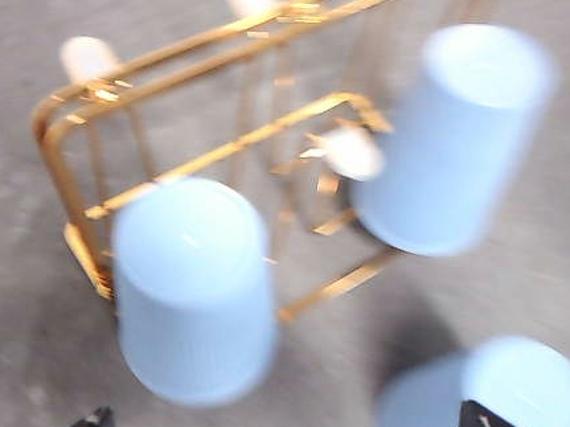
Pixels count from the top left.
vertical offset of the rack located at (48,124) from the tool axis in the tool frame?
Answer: up by 0.046 m
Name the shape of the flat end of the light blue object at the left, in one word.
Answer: Round
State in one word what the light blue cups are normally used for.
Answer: Drinking
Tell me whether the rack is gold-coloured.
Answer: Yes, the rack is gold-coloured.
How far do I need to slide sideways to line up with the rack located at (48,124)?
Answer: left by 0.091 m
